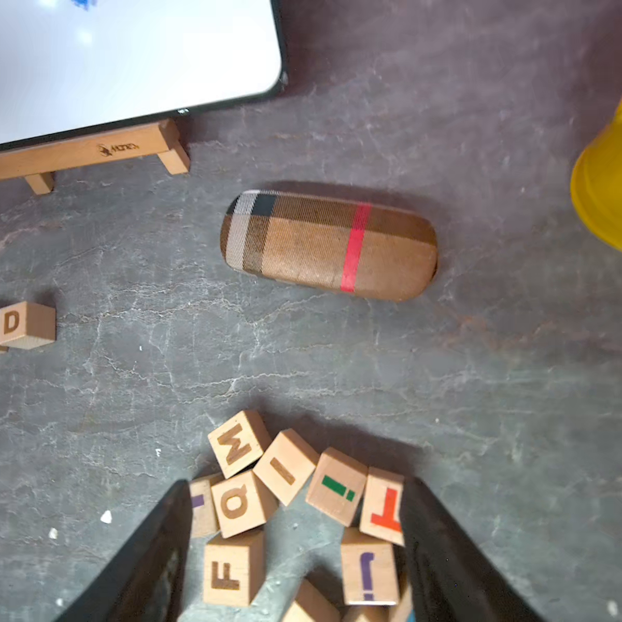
Direction check: does moving the light-wood cube at pixel (x=342, y=474) to the wooden stand at pixel (x=152, y=139) mean going left or right in the image?
a) right
b) left
-> b)
To bring the wooden stand at pixel (x=152, y=139) to the brown case at pixel (x=363, y=249), is the motion to the right or to the left in the image?
a) left
b) right
-> b)
The wooden stand at pixel (x=152, y=139) stays where it is. Does the brown case at pixel (x=363, y=249) need to move up or down in the image to get there?
a) down
b) up
-> b)
From the light-wood cube at pixel (x=342, y=474), is the wooden stand at pixel (x=152, y=139) down or up in the frame?
a) up
b) down
-> a)
